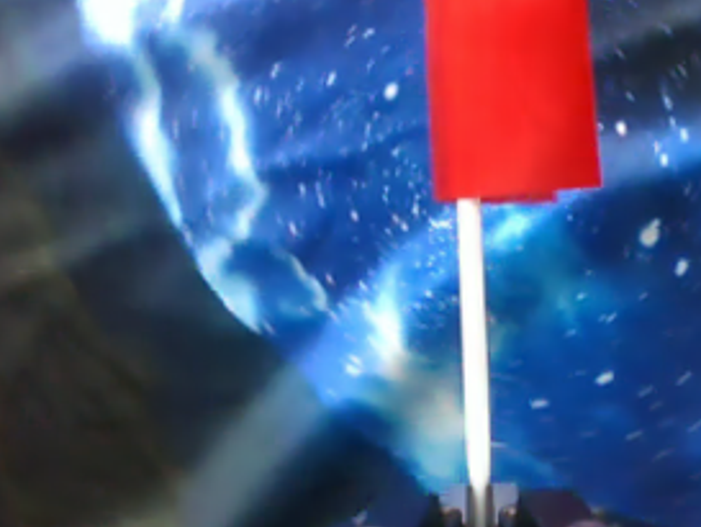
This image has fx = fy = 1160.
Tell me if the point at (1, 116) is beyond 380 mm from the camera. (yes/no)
Yes.
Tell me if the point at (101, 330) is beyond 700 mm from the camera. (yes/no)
No.
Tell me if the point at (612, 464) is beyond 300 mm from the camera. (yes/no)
Yes.
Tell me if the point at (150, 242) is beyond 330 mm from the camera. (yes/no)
Yes.
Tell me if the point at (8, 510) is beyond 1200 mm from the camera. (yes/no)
No.
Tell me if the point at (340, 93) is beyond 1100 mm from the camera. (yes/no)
No.
